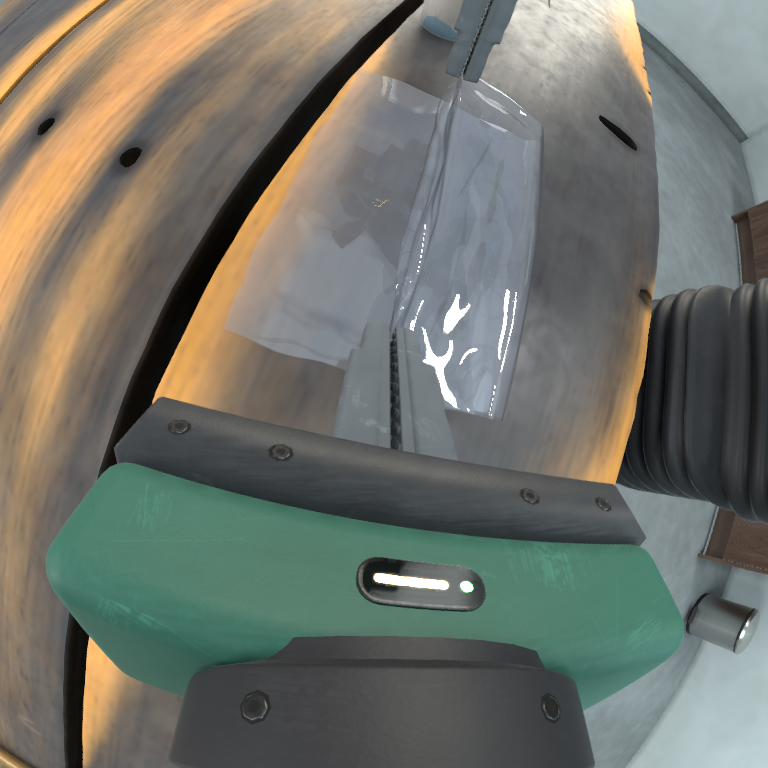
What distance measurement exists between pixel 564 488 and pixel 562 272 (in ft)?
0.837

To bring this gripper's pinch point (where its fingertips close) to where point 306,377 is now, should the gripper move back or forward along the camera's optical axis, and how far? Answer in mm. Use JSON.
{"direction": "forward", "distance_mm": 43}

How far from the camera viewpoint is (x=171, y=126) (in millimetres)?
216

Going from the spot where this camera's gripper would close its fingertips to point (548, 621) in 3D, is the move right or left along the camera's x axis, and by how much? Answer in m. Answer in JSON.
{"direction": "right", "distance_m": 0.023}

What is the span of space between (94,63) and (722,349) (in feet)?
2.508

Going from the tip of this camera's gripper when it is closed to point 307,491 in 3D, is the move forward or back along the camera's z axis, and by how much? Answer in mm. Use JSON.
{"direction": "back", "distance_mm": 124}

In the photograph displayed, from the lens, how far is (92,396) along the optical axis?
19.4 cm

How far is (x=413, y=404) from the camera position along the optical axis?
117 mm

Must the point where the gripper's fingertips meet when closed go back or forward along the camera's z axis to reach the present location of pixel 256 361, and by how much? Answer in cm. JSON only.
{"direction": "forward", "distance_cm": 3.6}

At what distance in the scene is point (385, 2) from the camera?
0.274 m

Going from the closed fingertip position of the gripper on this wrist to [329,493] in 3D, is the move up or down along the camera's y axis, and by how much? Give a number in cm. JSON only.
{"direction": "down", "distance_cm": 3.6}

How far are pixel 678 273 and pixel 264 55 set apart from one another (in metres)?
1.917

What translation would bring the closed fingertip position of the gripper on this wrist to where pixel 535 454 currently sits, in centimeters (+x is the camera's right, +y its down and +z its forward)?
(10.8, 6.9, 7.5)

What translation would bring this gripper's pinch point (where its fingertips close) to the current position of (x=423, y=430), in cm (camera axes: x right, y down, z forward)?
(0.9, 3.0, -8.0)

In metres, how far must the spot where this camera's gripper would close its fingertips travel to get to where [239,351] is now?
0.095

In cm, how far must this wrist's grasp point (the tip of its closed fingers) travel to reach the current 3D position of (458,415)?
8.8

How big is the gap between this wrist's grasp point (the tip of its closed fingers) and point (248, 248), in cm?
11.9

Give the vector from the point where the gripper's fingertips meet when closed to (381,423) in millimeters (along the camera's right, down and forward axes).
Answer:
(-2, 28, -80)

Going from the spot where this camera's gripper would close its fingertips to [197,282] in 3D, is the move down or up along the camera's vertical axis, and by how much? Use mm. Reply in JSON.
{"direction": "up", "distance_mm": 55}

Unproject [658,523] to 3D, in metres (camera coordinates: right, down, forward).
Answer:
(1.149, 0.584, 1.248)
